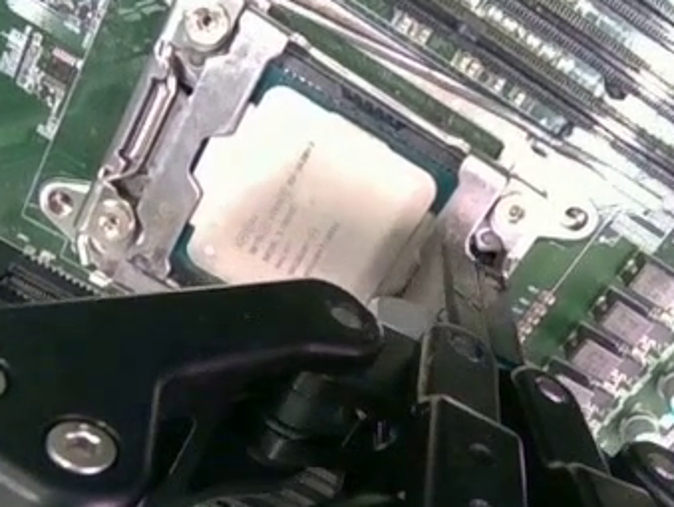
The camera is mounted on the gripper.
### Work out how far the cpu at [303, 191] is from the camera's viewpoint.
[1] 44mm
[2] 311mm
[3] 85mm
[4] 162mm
4

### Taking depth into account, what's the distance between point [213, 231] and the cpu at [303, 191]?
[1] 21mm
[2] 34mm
1

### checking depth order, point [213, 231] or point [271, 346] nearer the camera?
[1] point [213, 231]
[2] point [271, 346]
2

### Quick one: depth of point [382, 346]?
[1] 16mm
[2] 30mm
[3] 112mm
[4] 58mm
3

